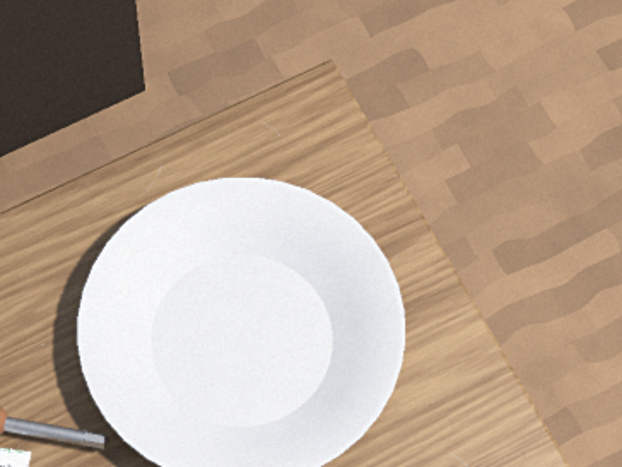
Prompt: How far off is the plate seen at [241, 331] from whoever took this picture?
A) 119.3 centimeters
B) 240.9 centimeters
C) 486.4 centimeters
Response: A)

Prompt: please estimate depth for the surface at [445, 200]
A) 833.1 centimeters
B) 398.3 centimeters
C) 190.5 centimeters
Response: C)

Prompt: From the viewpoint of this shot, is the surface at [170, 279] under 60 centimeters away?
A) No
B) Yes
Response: A)

